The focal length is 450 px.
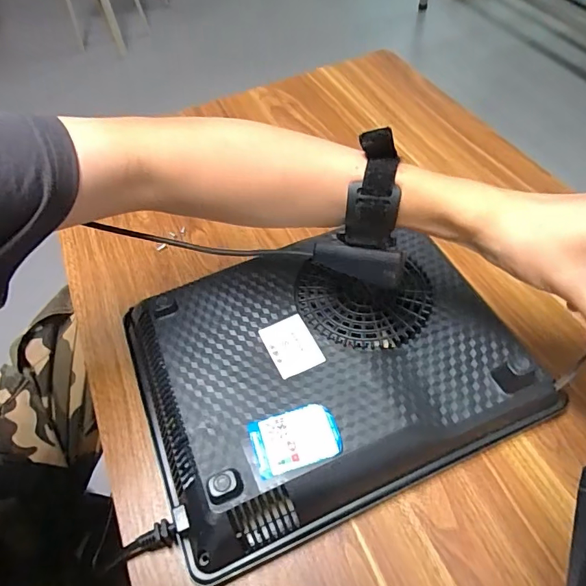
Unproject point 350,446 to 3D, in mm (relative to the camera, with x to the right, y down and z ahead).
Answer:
(43, 116, 342)

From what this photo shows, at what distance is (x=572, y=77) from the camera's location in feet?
7.50

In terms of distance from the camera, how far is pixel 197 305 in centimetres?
43.5

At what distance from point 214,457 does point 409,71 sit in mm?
660

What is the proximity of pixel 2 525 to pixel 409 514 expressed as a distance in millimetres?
430

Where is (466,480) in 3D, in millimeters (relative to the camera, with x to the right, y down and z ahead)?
(143, 155, 375)

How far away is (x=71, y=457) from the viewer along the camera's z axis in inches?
21.64

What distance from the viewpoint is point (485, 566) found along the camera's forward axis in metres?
0.34

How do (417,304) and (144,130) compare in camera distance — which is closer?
(144,130)

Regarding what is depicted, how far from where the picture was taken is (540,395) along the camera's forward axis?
385mm

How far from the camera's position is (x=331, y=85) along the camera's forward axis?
0.75 m

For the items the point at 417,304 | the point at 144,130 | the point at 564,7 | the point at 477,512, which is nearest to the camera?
the point at 144,130

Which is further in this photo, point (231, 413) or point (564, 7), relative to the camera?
point (564, 7)

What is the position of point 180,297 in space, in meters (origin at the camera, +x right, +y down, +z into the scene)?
(-0.111, 0.004, 0.443)

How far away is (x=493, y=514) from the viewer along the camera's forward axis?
0.36m

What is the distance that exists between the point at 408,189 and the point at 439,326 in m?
0.16

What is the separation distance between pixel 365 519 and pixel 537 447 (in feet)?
0.53

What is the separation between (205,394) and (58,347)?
288 mm

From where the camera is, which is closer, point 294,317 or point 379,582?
point 379,582

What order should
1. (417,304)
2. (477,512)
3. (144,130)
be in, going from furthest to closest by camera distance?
1. (417,304)
2. (477,512)
3. (144,130)

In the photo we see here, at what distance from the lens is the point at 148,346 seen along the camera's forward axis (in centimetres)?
42.5

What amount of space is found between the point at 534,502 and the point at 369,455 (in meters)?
0.14

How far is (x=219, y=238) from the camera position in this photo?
1.852 ft
